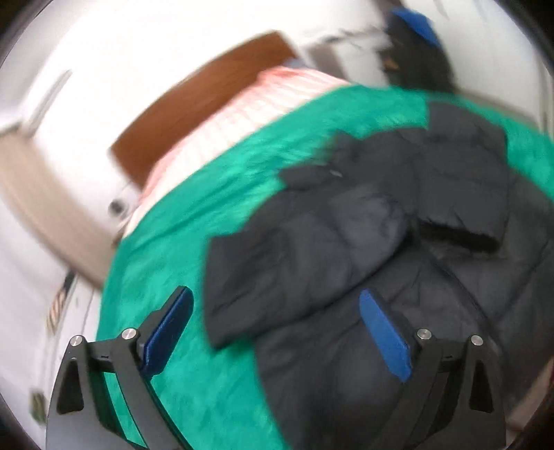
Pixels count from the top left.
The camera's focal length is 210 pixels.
Q: Tell me how far into the scene the point at (337, 161) sits, measured from the camera. Answer in inches.
A: 16 inches
Q: Is the gap between the camera and the point at (179, 348) smaller than 30 inches? (Y/N)
A: Y
Q: Camera-to-point at (173, 198) range (inches)?
A: 35 inches
Q: Compute the depth of the point at (130, 109) in camera coordinates. Answer in inches.
A: 54 inches
Q: How far is the point at (173, 198) located from the point at (179, 348) (inches)?
A: 29 inches
Q: Figure out whether the point at (252, 196) or the point at (182, 176) is nearer the camera.
A: the point at (252, 196)
